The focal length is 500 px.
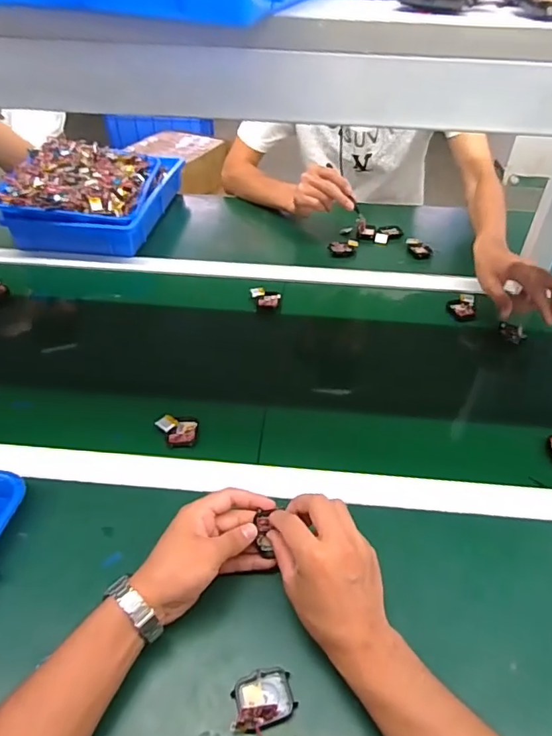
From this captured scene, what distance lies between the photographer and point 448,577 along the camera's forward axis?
476mm

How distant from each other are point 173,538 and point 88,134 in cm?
267.2

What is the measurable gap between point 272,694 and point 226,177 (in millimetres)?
984

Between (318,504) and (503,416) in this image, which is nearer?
(318,504)

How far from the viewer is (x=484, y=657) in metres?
0.419

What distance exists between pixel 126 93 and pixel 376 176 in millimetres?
868

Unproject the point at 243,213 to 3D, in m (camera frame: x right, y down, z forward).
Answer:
(-0.067, -0.319, 1.056)

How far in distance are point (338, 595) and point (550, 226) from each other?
64.2 cm

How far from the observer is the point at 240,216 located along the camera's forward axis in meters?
1.050

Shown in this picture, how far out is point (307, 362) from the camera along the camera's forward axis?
4.122 feet

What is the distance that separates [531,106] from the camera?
0.307 metres

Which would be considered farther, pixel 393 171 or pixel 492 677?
pixel 393 171

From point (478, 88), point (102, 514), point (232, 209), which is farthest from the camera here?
point (232, 209)

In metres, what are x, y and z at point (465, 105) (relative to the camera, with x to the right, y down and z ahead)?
(0.118, -0.162, 0.314)

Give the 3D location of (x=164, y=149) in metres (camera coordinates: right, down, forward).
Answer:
(-0.534, -1.040, 2.452)

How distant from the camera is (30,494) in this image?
505 mm

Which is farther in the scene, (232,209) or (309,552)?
(232,209)

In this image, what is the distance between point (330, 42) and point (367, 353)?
3.213 ft

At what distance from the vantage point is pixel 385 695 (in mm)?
349

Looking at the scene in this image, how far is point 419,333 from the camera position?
1.226m

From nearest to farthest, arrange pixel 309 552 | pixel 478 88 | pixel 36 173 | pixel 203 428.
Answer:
pixel 478 88 < pixel 309 552 < pixel 203 428 < pixel 36 173

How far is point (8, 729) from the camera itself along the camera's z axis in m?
0.329

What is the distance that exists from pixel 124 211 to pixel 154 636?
69.9 cm
